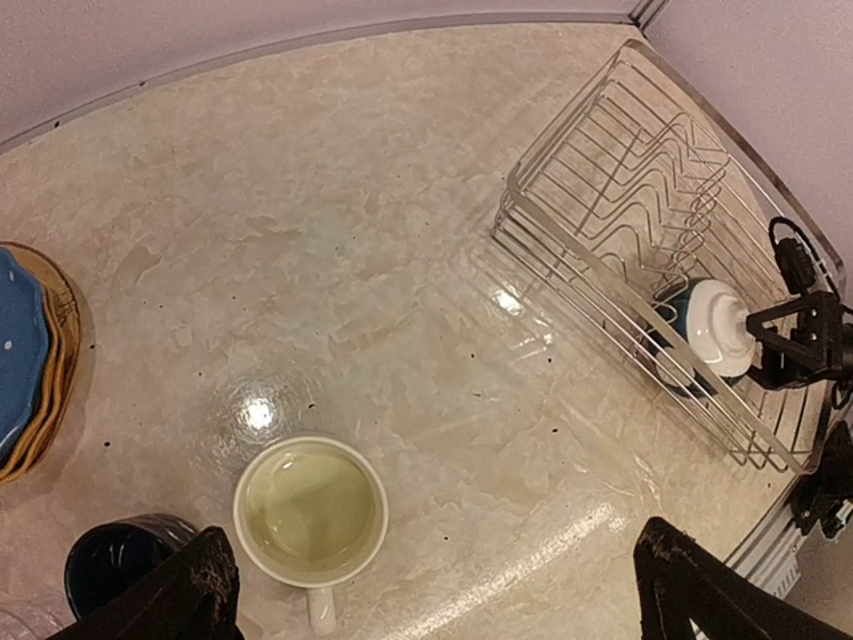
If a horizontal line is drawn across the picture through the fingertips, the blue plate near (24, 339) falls above it.
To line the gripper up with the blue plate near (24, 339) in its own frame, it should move 28.2 cm to the left and 3.2 cm down.
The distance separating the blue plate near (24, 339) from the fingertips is 32.2 cm.
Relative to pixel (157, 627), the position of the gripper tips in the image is higher.
